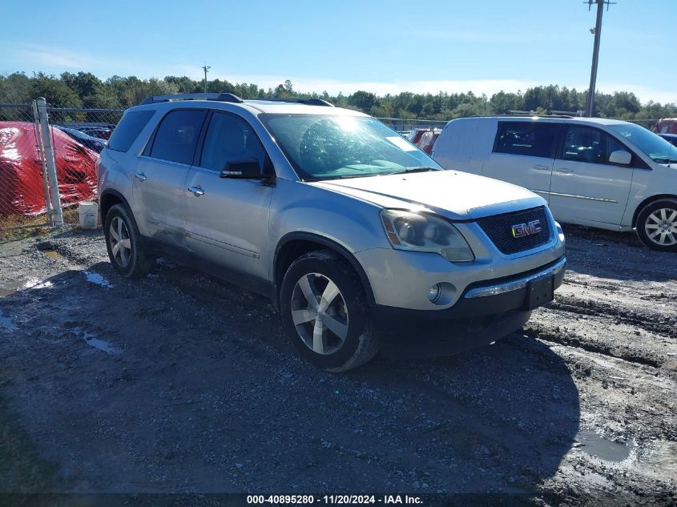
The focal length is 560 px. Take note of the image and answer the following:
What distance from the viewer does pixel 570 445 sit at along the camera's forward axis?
320cm

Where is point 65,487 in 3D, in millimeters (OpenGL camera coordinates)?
(-1390, -1191, -2867)

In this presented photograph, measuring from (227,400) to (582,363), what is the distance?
261 cm

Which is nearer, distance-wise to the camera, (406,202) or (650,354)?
(406,202)

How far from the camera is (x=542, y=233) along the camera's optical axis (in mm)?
4102

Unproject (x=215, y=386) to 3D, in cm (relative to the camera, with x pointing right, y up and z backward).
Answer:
(-85, -92, -390)

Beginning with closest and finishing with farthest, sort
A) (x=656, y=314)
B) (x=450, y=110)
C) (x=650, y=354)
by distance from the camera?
(x=650, y=354) → (x=656, y=314) → (x=450, y=110)

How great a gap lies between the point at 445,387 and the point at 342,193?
151cm

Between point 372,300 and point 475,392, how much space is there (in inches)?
38.1

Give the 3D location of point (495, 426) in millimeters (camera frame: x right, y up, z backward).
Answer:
(943, -1040, -3385)

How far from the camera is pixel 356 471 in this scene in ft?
9.77

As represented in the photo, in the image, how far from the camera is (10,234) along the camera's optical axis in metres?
8.88

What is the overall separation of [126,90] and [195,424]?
57291 mm

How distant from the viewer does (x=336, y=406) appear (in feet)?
11.9

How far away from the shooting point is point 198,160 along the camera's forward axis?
507 cm

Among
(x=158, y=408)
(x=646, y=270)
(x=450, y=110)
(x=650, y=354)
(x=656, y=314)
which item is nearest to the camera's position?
(x=158, y=408)

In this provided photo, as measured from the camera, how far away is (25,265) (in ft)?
23.7

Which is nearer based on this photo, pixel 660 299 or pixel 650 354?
pixel 650 354

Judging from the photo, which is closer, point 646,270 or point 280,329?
point 280,329

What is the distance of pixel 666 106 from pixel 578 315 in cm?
5998

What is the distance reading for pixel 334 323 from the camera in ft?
12.6

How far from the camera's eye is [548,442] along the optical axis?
3.22 meters

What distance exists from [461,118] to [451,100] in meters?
58.8
